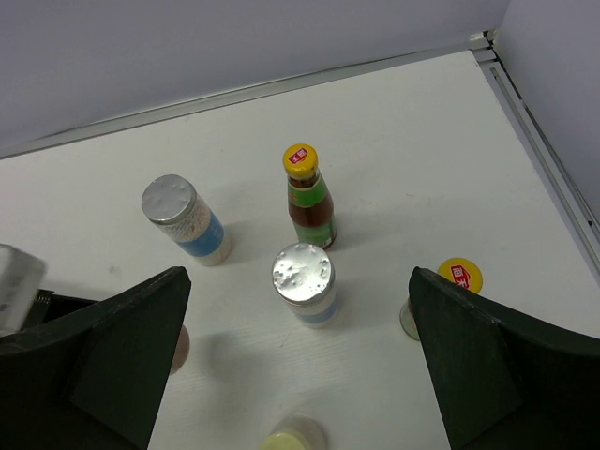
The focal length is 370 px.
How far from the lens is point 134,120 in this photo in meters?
0.649

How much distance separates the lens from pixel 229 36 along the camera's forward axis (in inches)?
21.99

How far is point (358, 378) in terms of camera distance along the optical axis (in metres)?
0.427

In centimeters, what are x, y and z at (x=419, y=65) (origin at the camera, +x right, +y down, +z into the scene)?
(20.4, -26.3, 61.0)

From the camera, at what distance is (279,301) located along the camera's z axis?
478 mm

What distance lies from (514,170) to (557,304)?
186 millimetres

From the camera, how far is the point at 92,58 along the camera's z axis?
0.552 m

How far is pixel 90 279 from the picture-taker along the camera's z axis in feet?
1.737

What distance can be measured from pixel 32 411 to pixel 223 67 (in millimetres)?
622

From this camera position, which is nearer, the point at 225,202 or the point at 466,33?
the point at 225,202

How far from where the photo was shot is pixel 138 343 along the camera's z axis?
105 mm

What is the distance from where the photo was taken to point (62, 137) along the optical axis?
25.90 inches

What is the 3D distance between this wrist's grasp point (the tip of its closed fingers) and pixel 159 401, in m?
0.066

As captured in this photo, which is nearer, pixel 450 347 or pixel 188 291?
pixel 450 347

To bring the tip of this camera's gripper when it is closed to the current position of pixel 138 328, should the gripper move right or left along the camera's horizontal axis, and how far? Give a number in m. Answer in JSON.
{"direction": "left", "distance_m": 0.045}

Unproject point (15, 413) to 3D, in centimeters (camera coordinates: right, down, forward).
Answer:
(-4.8, 3.2, 6.2)

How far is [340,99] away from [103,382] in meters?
0.580

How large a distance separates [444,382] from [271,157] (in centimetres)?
49.3

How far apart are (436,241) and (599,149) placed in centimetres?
24.2

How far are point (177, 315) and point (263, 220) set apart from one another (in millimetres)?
395

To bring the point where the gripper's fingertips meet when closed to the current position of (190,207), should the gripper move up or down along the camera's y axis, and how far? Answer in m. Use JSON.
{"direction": "up", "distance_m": 0.037}

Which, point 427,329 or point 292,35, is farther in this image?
point 292,35

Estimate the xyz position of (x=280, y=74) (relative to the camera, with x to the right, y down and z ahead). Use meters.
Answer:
(-0.028, -0.260, 0.643)

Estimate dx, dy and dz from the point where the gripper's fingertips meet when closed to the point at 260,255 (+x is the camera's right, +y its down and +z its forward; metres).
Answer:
(-0.050, 0.023, 0.359)

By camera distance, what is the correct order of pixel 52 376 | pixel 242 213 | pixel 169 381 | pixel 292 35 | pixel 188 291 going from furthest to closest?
pixel 292 35 > pixel 242 213 > pixel 169 381 > pixel 188 291 > pixel 52 376

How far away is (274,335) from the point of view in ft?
1.513

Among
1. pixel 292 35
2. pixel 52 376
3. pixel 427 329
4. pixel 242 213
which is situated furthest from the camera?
pixel 292 35
